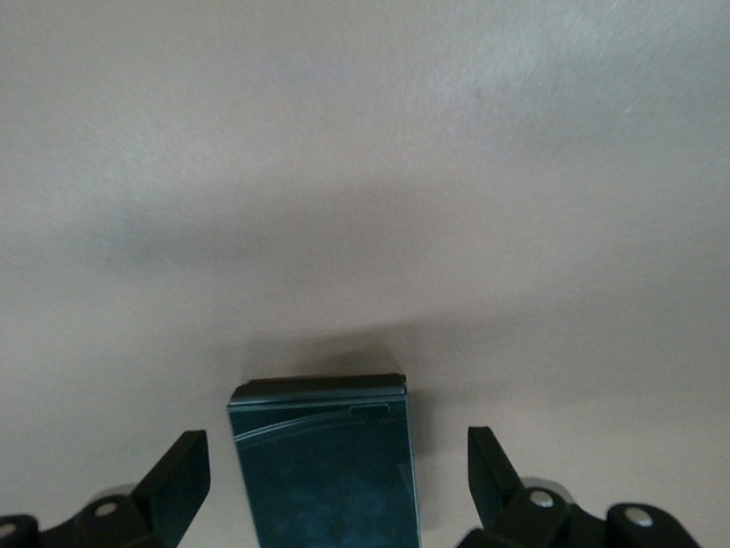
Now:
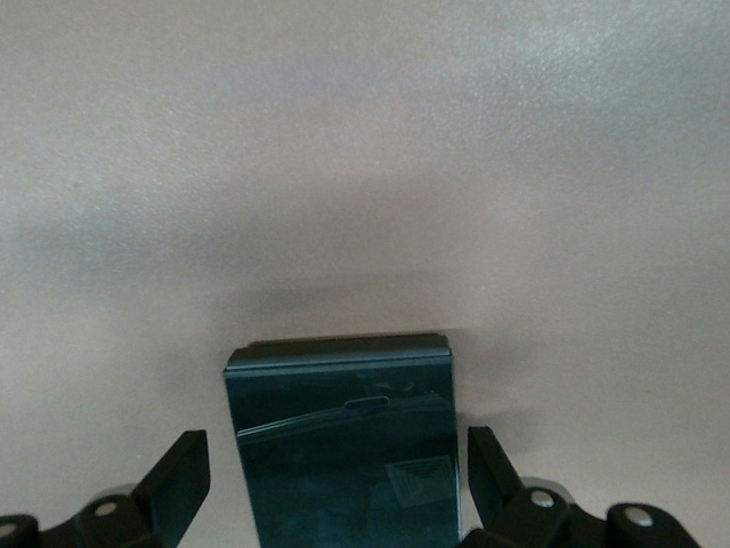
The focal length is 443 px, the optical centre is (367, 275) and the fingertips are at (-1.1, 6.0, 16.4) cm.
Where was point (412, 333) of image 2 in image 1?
[378, 373]
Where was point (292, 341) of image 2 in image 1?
[283, 379]
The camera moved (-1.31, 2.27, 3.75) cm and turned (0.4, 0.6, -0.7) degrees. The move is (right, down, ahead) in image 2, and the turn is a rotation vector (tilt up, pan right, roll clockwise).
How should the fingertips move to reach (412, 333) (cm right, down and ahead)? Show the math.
In image 1: (378, 373)
Lens distortion: small
Without the rotation = (378, 373) rotated by (-0.4, -0.6, 0.7) degrees = (372, 376)
Parallax in y = 376 - 333 = 43 px
Pixels from centre = 376 - 275 = 101 px
Depth = (focal length · move down - pixels from centre · move ahead) / parallax = (443 · 2.27 - 101 · 3.75) / 43 = (1005.61 - 378.75) / 43 = 626.86 / 43 = 14.6 cm
Right of the camera = (x - centre x) · depth / focal length = (412 - 367) · 14.6 / 443 = 1.5 cm
Down from the camera = (y - centre y) · depth / focal length = (333 - 275) · 14.6 / 443 = 1.9 cm
From the fingertips = (right, down, depth) - fingertips = (1.5, 1.9, 14.6) - (-1.1, 6.0, 16.4) = (2.6, -4.1, -1.8) cm
Is that point where the fingertips would close? no
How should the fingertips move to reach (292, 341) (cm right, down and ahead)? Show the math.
In image 1: (283, 379)
Lens distortion: small
Without the rotation = (283, 379) rotated by (-0.4, -0.6, 0.7) degrees = (277, 381)
Parallax in y = 381 - 341 = 40 px
Pixels from centre = 381 - 275 = 106 px
Depth = (focal length · move down - pixels from centre · move ahead) / parallax = (443 · 2.27 - 106 · 3.75) / 40 = (1005.61 - 397.5) / 40 = 608.11 / 40 = 15.2 cm
Right of the camera = (x - centre x) · depth / focal length = (292 - 367) · 15.2 / 443 = -2.6 cm
Down from the camera = (y - centre y) · depth / focal length = (341 - 275) · 15.2 / 443 = 2.3 cm
From the fingertips = (right, down, depth) - fingertips = (-2.6, 2.3, 15.2) - (-1.1, 6.0, 16.4) = (-1.5, -3.7, -1.2) cm
Is that point where the fingertips would close? no
